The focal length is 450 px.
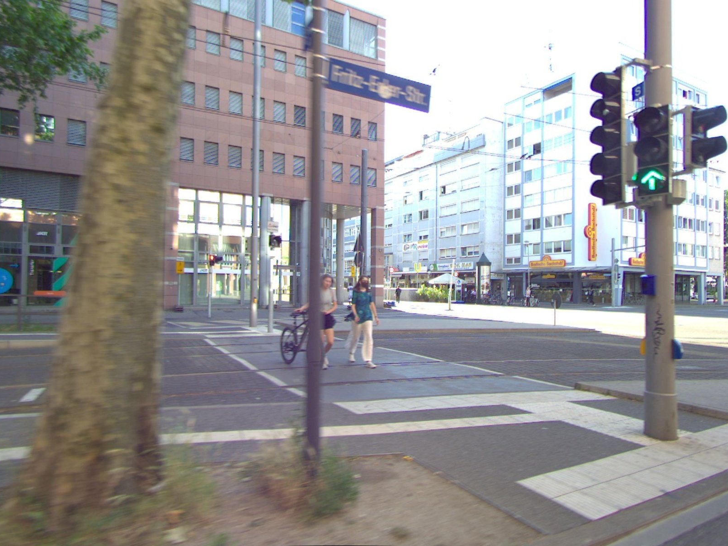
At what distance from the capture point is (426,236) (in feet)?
212

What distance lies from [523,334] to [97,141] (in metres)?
13.2

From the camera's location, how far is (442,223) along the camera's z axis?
6197 centimetres

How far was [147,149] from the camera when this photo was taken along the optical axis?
2.68 meters

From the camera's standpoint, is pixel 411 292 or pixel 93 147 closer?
pixel 93 147

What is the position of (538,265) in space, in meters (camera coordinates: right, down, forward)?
(19.68, -0.83, 51.59)

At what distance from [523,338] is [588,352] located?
246 centimetres

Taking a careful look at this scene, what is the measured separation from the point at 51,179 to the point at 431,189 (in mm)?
49296

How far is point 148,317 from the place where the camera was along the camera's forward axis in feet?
8.95

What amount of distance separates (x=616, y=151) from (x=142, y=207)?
445cm

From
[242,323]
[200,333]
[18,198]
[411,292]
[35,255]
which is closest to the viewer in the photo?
[200,333]

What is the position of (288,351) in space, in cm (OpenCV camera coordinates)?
(-148, 148, 866)

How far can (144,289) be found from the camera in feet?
8.82

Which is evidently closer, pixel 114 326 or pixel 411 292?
pixel 114 326

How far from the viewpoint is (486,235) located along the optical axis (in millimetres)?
55921

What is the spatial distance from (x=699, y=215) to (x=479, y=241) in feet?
81.9

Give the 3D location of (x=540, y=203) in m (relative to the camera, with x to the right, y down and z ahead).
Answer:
(20.12, -7.69, 52.27)

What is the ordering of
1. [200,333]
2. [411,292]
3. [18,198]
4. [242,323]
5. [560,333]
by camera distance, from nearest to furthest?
[200,333] < [560,333] < [242,323] < [18,198] < [411,292]

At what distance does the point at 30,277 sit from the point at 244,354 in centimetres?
2458

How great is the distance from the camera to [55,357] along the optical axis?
330 inches

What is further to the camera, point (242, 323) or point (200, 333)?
point (242, 323)

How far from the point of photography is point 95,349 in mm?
9313

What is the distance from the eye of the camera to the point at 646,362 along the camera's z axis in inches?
181
